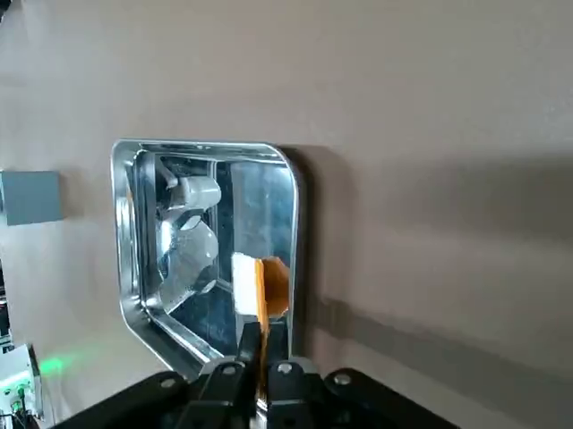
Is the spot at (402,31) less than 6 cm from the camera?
No
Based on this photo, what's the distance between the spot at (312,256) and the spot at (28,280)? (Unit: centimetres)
I'd say 114.5 cm.
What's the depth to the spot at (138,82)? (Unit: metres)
Roughly 0.350 m from the viewpoint.
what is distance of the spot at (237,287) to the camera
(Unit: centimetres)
Approximately 24.6 cm.
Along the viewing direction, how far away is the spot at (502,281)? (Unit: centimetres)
Approximately 13.5 cm.
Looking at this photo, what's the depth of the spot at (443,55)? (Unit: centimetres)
The camera is 14.2 cm from the spot at (443,55).
